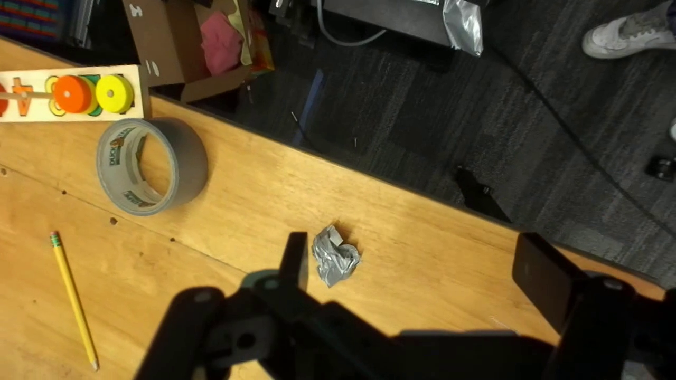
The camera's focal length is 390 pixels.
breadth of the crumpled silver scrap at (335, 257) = 5 cm
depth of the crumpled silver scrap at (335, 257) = 36 cm
